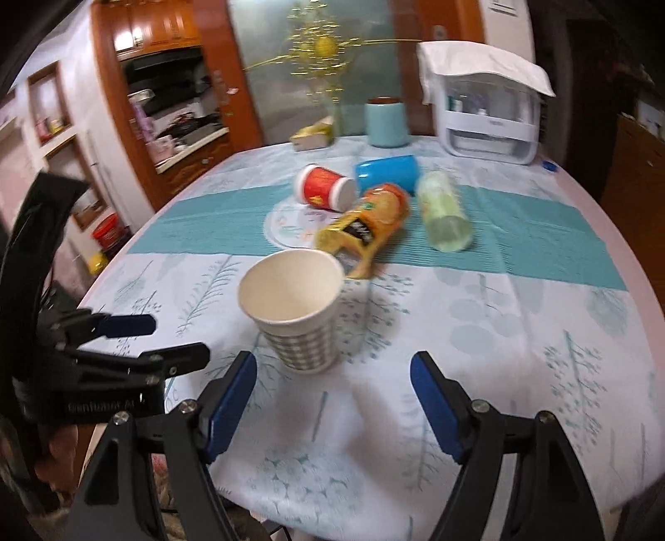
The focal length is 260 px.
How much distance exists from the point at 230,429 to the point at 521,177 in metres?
0.633

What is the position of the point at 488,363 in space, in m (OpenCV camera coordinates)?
(0.136, 0.068, 0.186)

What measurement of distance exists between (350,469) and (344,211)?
1.111 feet

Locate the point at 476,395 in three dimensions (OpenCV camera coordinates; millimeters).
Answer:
(116, 89, 171)

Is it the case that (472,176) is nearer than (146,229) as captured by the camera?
Yes

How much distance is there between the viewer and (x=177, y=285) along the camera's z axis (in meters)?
0.333

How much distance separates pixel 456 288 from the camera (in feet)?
0.820

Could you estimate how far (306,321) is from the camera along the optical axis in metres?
0.147

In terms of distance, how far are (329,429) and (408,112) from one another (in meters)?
0.871

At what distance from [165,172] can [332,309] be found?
163.4cm

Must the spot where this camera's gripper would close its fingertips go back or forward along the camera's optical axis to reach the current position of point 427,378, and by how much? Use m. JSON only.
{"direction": "back", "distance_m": 0.030}

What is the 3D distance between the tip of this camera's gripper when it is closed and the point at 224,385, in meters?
0.060

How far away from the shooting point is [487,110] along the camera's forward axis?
0.404 m

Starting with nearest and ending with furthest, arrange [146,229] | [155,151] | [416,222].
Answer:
[416,222] < [146,229] < [155,151]

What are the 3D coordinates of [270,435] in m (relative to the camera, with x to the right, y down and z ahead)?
(-0.052, 0.121, 0.177)

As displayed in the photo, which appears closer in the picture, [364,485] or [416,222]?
[364,485]

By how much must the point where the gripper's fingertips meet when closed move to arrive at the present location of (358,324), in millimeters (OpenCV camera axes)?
(22, -1, 112)

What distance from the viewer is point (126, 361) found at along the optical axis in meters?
0.094

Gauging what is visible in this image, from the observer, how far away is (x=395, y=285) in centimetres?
26.8

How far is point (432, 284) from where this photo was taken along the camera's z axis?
26.0cm

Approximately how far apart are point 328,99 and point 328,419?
87.5 centimetres

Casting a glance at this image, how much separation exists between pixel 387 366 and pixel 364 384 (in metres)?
0.025

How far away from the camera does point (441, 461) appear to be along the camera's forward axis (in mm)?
142

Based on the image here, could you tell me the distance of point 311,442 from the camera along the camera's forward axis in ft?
0.559

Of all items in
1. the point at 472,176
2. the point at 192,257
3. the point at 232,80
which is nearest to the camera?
the point at 192,257

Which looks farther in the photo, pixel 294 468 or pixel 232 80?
pixel 232 80

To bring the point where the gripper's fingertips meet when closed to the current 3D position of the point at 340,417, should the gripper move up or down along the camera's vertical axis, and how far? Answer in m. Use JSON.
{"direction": "down", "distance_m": 0.067}
